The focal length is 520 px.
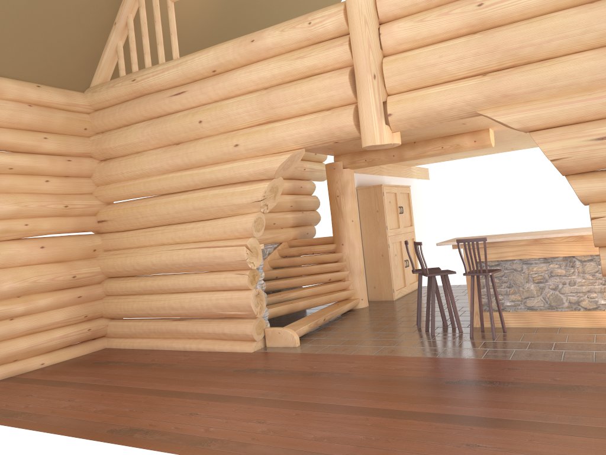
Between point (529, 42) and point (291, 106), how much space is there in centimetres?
297

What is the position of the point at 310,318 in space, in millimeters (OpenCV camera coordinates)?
(131, 1489, 8605)

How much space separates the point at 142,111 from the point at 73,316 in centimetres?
350

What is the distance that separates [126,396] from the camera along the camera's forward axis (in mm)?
5972

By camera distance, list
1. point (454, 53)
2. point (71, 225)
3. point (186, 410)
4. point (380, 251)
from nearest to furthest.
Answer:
point (186, 410) → point (454, 53) → point (71, 225) → point (380, 251)

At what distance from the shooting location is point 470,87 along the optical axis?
5838 mm

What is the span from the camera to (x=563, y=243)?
6966mm

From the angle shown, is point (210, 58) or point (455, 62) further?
point (210, 58)

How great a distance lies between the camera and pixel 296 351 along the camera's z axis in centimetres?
728

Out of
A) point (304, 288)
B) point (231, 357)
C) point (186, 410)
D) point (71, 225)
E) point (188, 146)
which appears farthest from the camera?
point (304, 288)

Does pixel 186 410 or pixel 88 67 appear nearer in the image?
pixel 186 410

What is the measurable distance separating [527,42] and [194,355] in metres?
5.91

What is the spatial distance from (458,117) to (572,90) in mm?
1183

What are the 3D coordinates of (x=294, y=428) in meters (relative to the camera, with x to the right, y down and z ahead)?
(-0.07, 1.71, 4.47)

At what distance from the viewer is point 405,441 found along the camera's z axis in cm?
399

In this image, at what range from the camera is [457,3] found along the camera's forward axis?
5.96 metres

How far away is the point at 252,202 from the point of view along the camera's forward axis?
7492 mm

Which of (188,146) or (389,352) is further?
(188,146)

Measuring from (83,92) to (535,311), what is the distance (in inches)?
316

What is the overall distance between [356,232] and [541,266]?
3.96 m

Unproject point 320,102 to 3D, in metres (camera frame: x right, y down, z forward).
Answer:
(0.23, -1.62, 6.83)

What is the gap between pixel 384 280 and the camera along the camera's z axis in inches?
429

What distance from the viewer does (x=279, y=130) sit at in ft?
23.3
